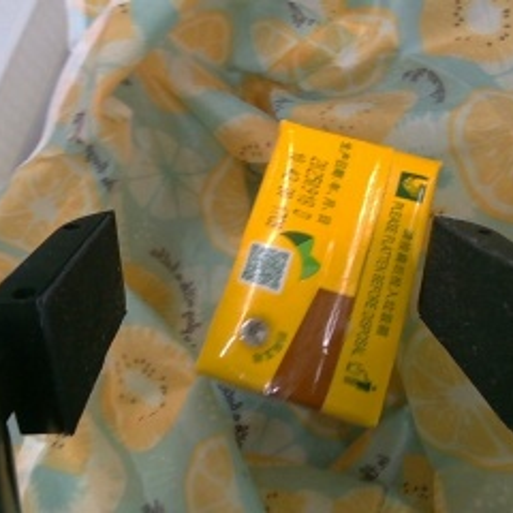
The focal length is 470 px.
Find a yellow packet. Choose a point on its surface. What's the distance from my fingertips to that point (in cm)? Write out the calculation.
Where the fingertips would meet: pixel (262, 236), depth ≈ 10.8 cm
Yellow packet: pixel (313, 311), depth ≈ 10.0 cm
Forward = object depth - fingertip depth = 10.0 - 10.8 = -0.8 cm
Right of the fingertips ≈ 1.1 cm
Down from the fingertips ≈ 1.6 cm
Distance = √(forward² + right² + down²) = √((-0.8)² + 1.1² + 1.6²) = 2.1 cm
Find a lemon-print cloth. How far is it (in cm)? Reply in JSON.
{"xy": [449, 80], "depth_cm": 16.0}
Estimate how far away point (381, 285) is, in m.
0.101
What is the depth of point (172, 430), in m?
0.145
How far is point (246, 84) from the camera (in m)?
0.197
